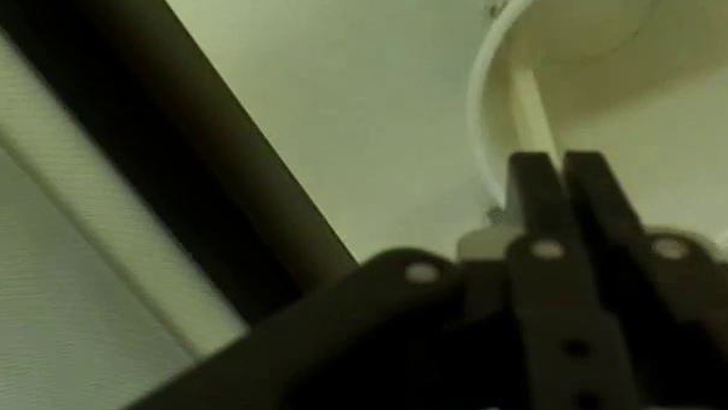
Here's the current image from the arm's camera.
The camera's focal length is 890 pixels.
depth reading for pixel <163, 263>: 39 cm.
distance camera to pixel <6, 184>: 33 cm.
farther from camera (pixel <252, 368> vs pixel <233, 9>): Pixel <233, 9>.
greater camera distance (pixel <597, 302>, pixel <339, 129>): Pixel <339, 129>.
